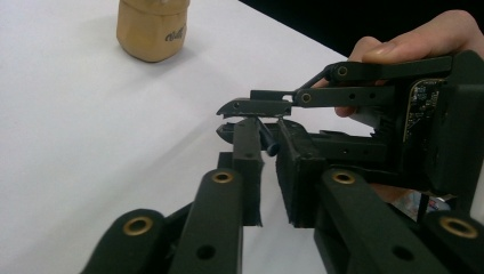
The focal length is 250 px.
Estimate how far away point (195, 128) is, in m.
0.26
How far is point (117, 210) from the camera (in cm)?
18.4
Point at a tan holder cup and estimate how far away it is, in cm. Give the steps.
Location: (152, 19)
Opposite edges: (117, 30), (185, 30)
Size in the image = 185 − 117 = 68 px
True size ≈ 7.8 cm
Distance from the camera = focal length × true size / size in the image = 250 × 7.8 / 68 = 28.7 cm
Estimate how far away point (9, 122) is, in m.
0.20
